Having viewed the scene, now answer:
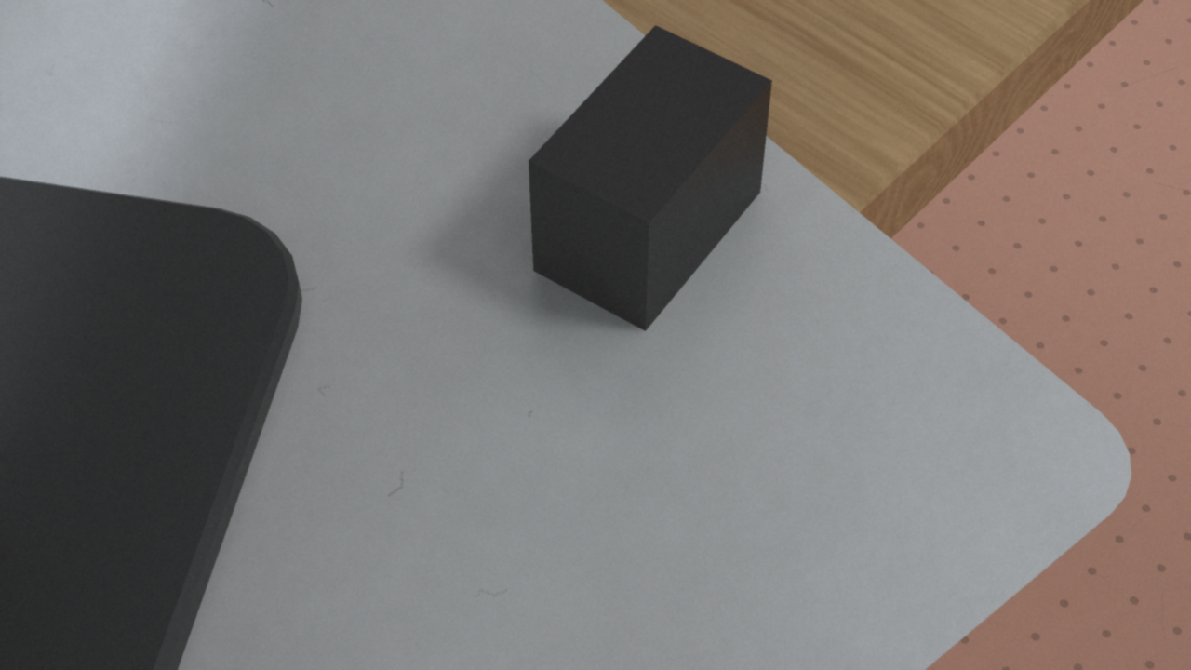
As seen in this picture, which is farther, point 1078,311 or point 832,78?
point 1078,311

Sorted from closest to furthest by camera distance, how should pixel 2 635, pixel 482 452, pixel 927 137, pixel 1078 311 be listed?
1. pixel 2 635
2. pixel 482 452
3. pixel 927 137
4. pixel 1078 311

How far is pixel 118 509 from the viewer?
0.382m

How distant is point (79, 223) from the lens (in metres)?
0.427

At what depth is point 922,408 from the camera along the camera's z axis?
1.339 feet

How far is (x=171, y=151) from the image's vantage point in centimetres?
45.3

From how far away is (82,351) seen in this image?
1.330 feet

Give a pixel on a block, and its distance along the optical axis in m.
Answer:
[648,176], 0.398 m

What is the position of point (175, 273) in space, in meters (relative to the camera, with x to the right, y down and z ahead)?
(-0.094, -0.014, 0.418)

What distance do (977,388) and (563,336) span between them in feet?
0.302

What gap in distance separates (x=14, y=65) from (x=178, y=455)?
13.6 cm

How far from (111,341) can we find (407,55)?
113 mm

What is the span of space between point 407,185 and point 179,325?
0.223 feet

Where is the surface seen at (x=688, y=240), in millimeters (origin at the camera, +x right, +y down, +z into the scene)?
(21, -21, 416)

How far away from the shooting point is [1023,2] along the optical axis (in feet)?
1.588

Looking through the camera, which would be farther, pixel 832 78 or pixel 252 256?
pixel 832 78

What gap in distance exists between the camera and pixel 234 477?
1.274ft

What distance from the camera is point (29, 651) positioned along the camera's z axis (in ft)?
1.190
